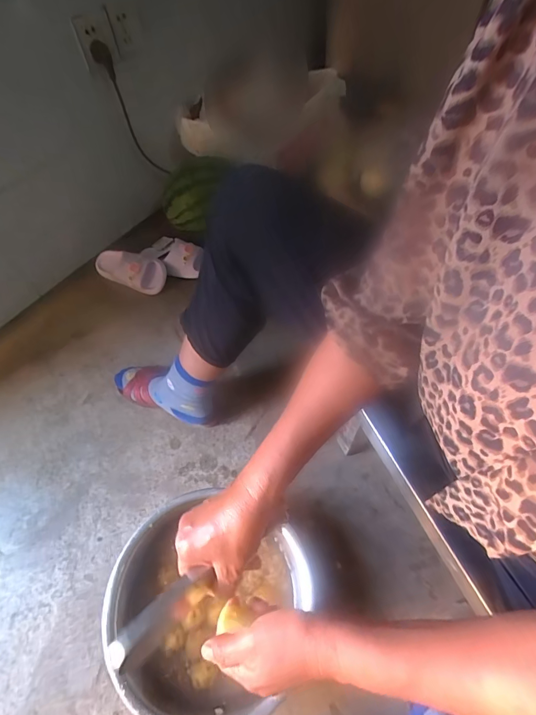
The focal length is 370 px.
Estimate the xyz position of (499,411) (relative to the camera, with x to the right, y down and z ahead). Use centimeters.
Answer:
(14.9, 3.5, 23.7)

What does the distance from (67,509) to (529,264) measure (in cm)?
77.7

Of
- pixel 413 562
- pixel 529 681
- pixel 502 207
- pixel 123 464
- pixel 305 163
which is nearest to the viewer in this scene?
pixel 502 207

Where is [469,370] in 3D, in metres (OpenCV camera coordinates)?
(0.140, 0.009, 0.255)

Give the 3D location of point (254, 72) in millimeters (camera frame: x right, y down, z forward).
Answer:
(-39, -792, 1017)

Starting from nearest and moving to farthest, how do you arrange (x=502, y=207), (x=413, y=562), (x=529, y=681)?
(x=502, y=207), (x=529, y=681), (x=413, y=562)

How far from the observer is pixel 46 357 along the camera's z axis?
2.798 feet

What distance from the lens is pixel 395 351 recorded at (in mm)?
330

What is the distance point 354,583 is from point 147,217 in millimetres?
1072

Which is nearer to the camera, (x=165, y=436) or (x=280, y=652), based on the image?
(x=280, y=652)

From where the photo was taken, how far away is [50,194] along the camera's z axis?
0.86 metres

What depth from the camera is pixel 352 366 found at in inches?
13.86

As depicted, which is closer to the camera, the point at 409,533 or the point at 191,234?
the point at 409,533

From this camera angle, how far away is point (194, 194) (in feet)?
3.06

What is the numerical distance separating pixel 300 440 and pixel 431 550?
446mm

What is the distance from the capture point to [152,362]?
34.64 inches

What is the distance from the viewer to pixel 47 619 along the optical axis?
0.59m

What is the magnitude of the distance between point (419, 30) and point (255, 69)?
51.8 cm

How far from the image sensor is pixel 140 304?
92.9cm

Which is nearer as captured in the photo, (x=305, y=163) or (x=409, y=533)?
(x=409, y=533)

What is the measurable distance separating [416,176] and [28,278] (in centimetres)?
103.2

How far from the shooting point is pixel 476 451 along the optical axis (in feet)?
0.89

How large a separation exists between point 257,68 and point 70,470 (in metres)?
1.13
